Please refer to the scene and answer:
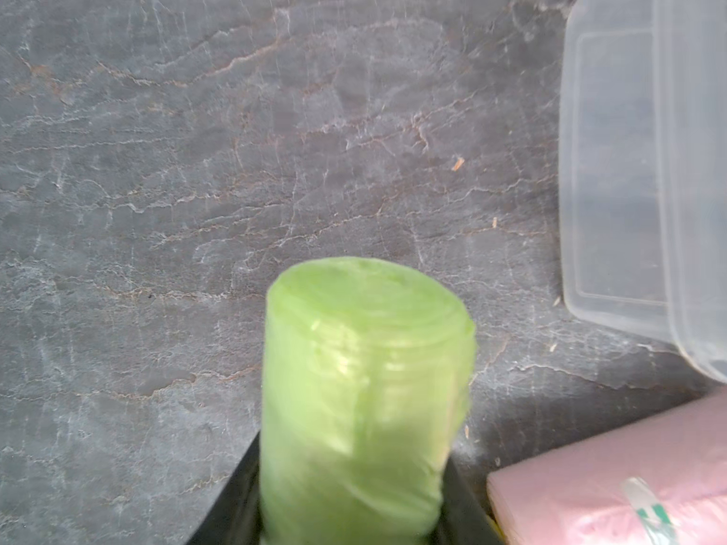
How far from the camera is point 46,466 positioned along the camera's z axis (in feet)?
0.64

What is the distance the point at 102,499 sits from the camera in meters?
0.19

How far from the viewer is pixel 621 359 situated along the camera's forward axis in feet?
0.62

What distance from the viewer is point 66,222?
0.669 feet

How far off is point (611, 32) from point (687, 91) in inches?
2.09

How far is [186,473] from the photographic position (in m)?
0.19

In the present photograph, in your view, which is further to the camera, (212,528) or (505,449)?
(505,449)

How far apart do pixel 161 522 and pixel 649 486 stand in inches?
10.14

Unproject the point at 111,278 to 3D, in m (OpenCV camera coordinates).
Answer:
(-0.169, 0.004, 0.201)

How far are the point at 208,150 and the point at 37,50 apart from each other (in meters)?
0.15

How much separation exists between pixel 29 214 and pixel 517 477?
336 mm

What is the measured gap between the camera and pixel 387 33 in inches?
7.99

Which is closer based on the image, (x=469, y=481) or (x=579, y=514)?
(x=579, y=514)

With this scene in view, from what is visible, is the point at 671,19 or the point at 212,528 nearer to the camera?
the point at 212,528

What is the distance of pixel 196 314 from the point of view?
197 mm

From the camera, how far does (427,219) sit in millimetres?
196

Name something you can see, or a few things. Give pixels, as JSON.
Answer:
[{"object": "clear storage box", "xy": [670, 188]}]

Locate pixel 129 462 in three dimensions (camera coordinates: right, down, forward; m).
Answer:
(-0.149, 0.113, 0.194)
